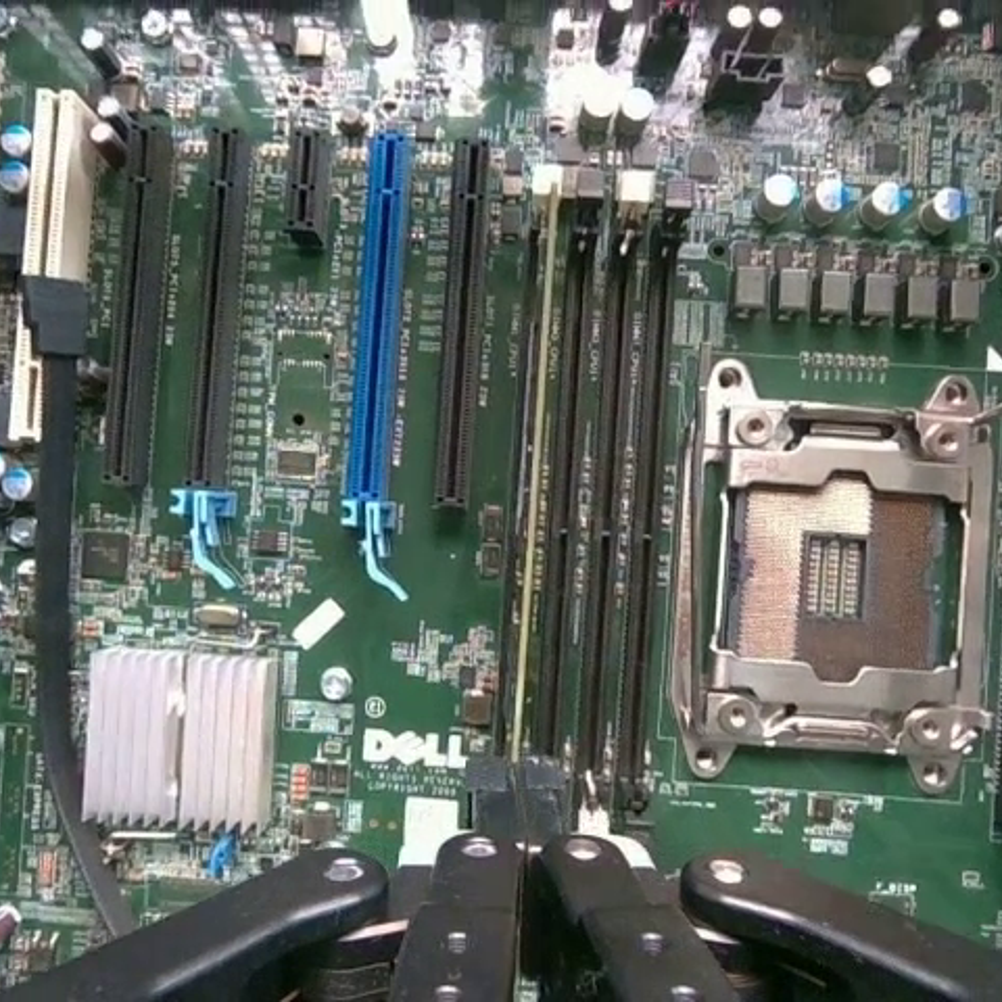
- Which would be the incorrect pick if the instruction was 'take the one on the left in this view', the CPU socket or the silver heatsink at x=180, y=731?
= the CPU socket
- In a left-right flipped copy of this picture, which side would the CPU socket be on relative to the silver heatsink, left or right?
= left
